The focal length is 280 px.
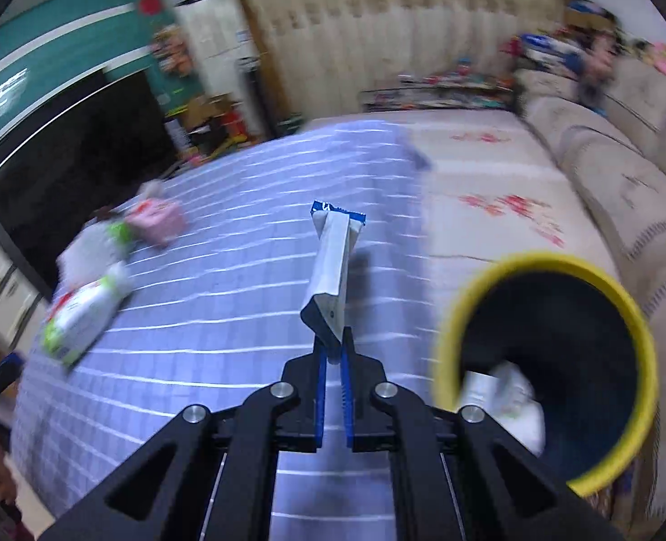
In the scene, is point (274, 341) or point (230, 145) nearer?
point (274, 341)

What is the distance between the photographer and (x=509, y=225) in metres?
0.872

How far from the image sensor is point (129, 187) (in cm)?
140.3

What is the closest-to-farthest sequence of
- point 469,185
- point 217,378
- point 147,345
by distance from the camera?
point 217,378, point 147,345, point 469,185

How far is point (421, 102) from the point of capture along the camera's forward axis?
1896 millimetres

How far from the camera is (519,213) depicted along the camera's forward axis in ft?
2.952

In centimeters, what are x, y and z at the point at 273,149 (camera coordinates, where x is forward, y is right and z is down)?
(37.2, -8.6, -17.5)

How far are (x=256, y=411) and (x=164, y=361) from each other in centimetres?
17.8

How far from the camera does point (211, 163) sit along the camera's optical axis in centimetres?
40.5

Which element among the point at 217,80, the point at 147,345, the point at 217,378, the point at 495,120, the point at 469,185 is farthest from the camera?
the point at 217,80

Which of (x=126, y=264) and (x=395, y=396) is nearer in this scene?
(x=395, y=396)

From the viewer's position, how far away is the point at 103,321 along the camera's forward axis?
0.761 feet

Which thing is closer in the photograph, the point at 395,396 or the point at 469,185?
the point at 395,396

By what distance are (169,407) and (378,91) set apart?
2638mm

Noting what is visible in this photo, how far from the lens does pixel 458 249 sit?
85.6cm

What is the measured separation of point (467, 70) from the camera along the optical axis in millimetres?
1766

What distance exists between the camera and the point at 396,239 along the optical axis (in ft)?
0.843

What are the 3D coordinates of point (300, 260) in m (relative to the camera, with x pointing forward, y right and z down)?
(0.230, -0.027, -0.008)

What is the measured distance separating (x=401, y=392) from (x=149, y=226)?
342mm

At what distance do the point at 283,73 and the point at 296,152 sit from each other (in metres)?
2.616

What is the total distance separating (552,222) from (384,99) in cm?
185.1

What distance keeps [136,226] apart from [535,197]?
1326 mm

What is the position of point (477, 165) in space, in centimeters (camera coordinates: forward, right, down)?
(118.2, 71.8, -52.1)
